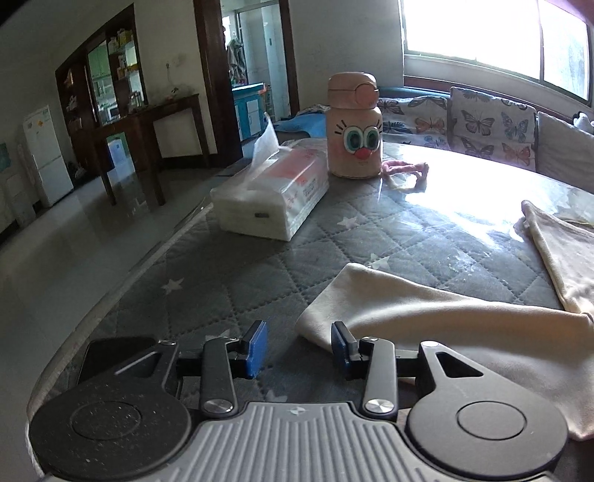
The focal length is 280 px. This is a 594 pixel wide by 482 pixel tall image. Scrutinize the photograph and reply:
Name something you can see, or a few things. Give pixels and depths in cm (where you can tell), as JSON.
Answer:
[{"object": "pink cord", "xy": [404, 171]}, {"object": "tissue pack", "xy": [271, 196], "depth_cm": 24.6}, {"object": "grey quilted table cover", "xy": [241, 267], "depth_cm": 24.9}]

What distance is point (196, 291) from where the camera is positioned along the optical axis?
0.229 meters

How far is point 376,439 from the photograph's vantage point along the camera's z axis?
4.7cm

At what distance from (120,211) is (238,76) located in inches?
97.28

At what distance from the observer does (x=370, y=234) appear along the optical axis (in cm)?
27.1

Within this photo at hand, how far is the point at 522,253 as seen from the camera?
8.90 inches

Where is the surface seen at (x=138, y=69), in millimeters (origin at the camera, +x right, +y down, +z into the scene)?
(-1689, -2005, 2007)

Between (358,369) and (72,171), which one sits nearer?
(358,369)

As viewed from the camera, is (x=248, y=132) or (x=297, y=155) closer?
(x=297, y=155)

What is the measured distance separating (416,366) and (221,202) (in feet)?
0.793

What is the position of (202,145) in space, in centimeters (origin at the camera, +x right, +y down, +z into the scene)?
(-92.3, -110.5, 237.4)

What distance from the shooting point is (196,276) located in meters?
0.244

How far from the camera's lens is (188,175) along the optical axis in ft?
8.218

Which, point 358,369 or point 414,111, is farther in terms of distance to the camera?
point 414,111

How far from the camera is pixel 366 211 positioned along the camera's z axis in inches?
12.12

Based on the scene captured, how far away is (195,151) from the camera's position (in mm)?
2456

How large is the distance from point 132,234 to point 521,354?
219.3cm

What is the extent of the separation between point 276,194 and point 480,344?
20.8 centimetres
